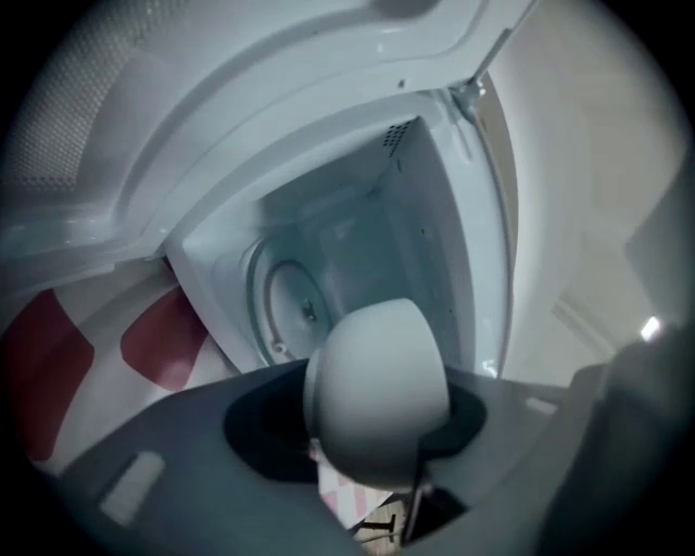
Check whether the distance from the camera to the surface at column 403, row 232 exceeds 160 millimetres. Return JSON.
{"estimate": true}
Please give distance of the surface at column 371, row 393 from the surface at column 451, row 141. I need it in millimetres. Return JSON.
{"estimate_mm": 139}
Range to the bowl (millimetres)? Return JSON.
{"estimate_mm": 74}
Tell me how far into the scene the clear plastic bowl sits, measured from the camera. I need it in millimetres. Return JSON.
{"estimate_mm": null}
